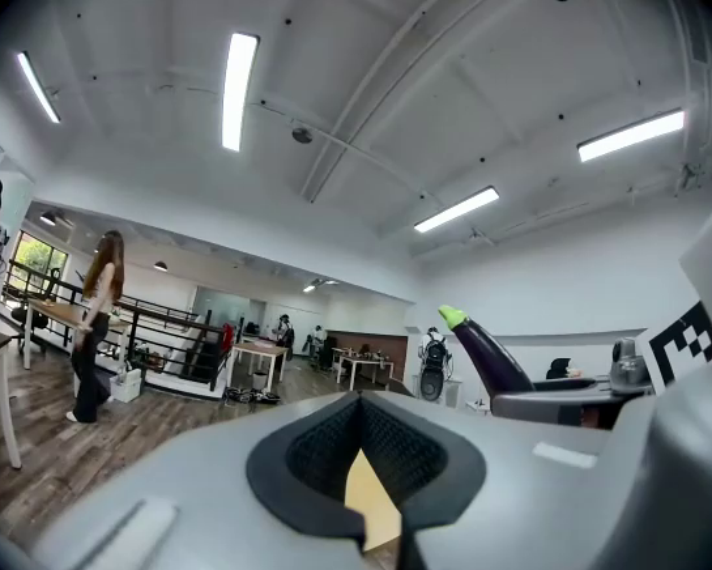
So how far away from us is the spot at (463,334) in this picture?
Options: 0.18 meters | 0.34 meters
0.18 meters
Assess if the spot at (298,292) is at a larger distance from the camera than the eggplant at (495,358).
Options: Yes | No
Yes
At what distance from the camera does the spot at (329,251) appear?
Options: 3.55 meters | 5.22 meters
3.55 meters
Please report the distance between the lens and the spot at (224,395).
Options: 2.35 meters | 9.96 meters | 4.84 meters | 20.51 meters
2.35 meters
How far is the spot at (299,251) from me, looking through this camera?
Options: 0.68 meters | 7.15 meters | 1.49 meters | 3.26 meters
3.26 meters
